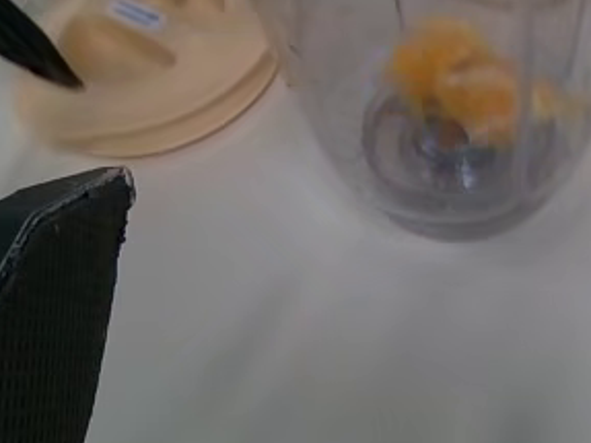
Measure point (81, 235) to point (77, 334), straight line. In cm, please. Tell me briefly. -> 1.0 centimeters or so.
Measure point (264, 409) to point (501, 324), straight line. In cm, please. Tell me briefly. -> 8.2 centimeters or so.
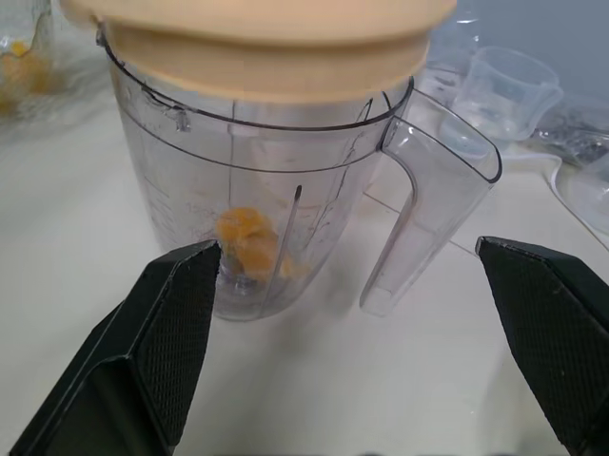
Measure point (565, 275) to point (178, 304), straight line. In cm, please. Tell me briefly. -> 7.4 centimeters or so.
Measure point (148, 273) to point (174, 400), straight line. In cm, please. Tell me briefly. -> 2.4 centimeters or so.
